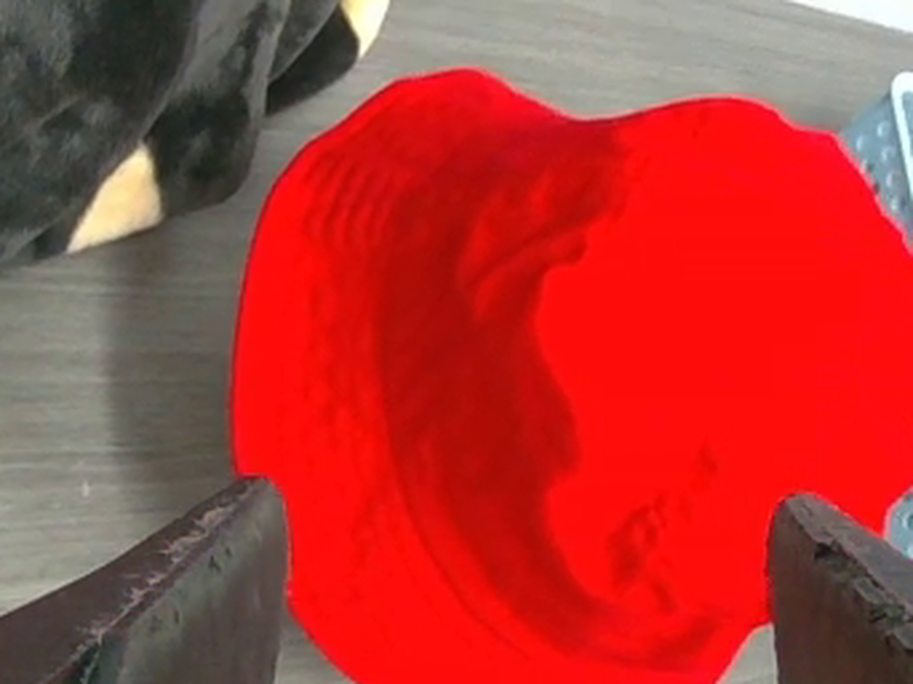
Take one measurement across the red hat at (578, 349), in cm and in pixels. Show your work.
Physical span: about 20.3 cm
Edges: (300, 621), (804, 131)
Span in pixels = sqrt((804 - 300)^2 + (621 - 131)^2) = 703 px
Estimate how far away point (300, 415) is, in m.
0.331
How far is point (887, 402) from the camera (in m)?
0.298
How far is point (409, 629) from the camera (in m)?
0.341
